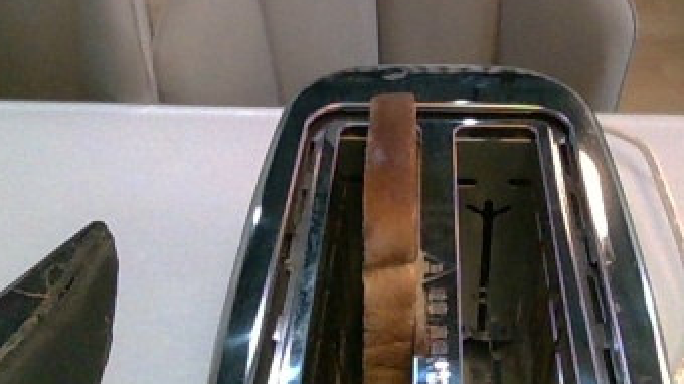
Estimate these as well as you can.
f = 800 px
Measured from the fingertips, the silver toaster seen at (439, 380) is 6.8 inches away.
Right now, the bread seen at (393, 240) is 7.2 inches from the gripper tips.
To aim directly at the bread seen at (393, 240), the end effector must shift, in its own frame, down.
